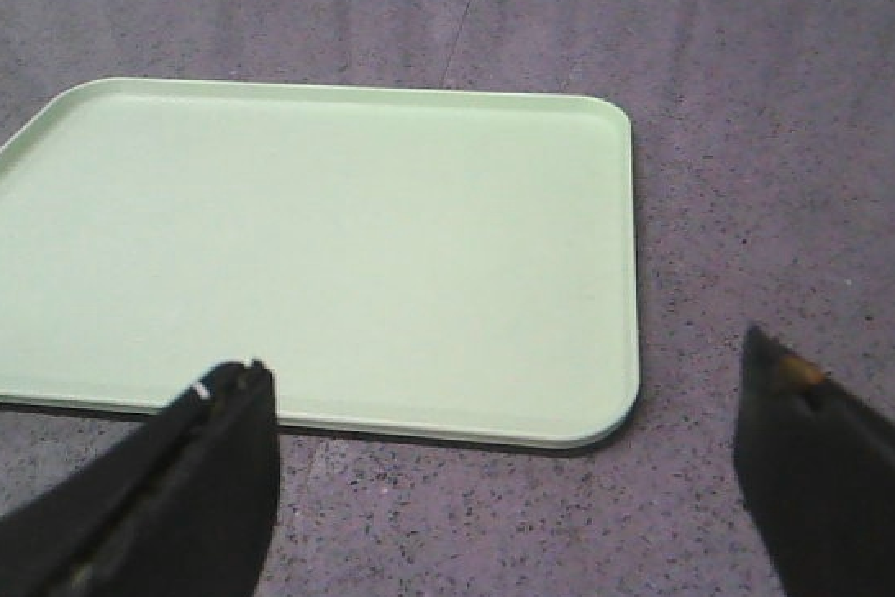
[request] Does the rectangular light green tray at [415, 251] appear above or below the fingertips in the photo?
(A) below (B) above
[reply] (B) above
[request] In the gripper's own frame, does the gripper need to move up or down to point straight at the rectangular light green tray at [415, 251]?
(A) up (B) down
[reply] (B) down
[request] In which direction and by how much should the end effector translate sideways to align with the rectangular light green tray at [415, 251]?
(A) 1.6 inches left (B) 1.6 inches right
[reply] (A) 1.6 inches left
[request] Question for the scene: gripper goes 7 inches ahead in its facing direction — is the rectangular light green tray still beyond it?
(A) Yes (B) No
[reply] (A) Yes
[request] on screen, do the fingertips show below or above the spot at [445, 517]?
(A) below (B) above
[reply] (B) above
